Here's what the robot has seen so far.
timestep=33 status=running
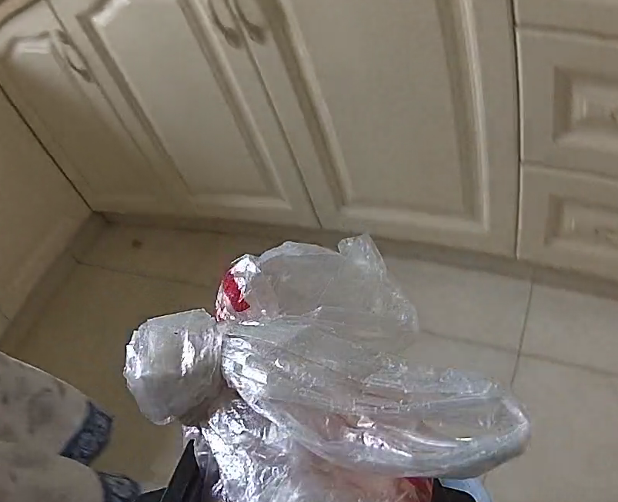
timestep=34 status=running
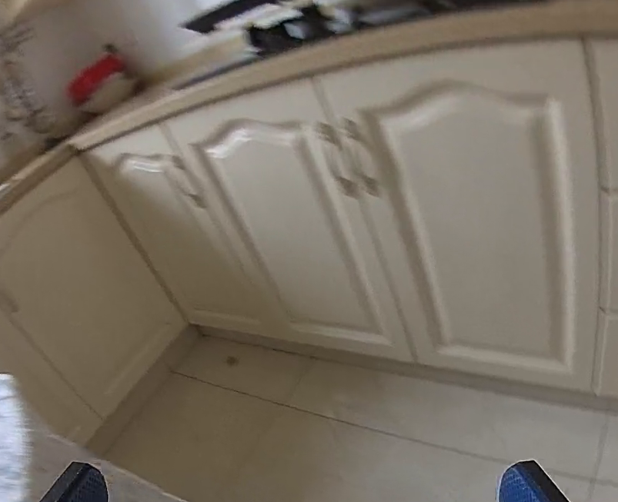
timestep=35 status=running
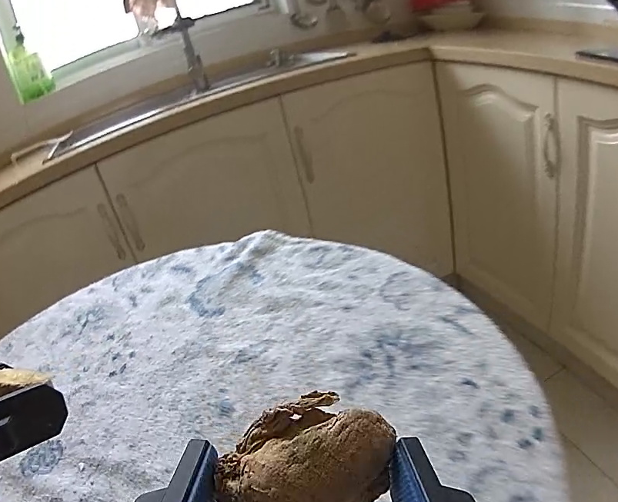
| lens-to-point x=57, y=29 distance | 135.1 centimeters |
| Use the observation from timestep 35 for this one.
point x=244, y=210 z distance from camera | 112.0 centimeters |
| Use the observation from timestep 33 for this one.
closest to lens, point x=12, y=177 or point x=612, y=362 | point x=612, y=362 |
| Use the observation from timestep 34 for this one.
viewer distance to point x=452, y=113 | 64.3 centimeters |
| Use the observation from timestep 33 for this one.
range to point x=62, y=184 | 129.2 centimeters |
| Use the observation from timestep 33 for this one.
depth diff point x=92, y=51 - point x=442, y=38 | 26.3 centimeters |
